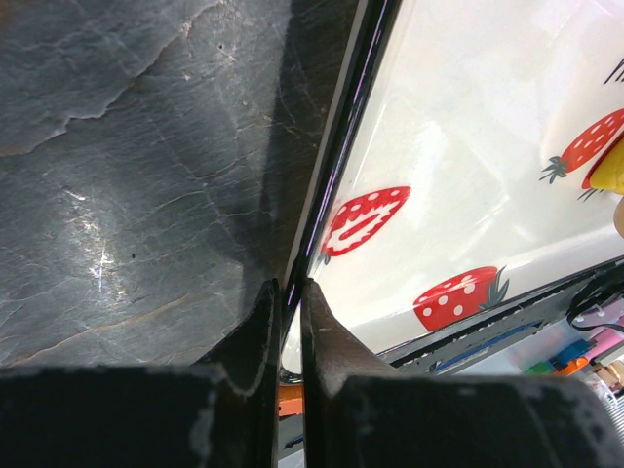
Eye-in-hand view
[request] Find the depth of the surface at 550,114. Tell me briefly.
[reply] Around 159 millimeters.
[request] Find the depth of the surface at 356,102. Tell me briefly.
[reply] Around 108 millimeters.
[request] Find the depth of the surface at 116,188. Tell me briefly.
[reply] Around 98 millimeters.
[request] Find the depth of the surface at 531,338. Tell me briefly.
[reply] Around 552 millimeters.
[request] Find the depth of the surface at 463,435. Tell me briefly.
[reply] Around 31 millimeters.
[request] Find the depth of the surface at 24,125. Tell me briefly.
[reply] Around 78 millimeters.
